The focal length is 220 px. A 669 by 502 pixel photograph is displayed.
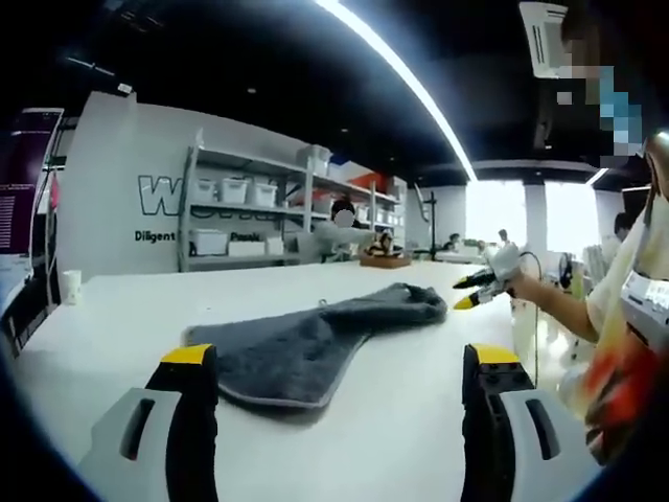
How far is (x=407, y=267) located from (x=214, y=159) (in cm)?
230.1

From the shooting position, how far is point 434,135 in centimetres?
322.9

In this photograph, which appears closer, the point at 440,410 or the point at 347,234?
the point at 440,410

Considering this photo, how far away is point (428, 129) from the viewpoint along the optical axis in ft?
10.063

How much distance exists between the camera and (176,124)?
1.866m

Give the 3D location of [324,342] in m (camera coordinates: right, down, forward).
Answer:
(-0.022, 0.146, 0.330)

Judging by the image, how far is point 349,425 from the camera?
169 mm

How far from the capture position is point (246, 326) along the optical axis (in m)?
0.376

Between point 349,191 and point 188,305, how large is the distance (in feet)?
12.067

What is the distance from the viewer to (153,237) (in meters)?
1.854

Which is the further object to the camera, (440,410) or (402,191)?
(402,191)

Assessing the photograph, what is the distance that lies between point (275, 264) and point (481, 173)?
5.453 metres

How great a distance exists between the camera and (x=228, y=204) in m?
1.998

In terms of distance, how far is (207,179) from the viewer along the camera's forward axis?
7.582 feet

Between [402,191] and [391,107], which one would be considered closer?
[391,107]

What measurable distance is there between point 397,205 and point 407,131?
2.223 m

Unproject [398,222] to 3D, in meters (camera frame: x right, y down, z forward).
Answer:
(1.341, -0.621, 4.799)

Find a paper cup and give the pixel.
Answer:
[70, 284]

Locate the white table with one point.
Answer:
(115,314)

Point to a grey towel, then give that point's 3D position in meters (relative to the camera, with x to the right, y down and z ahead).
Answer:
(314,340), at (-0.038, 0.141, 0.326)
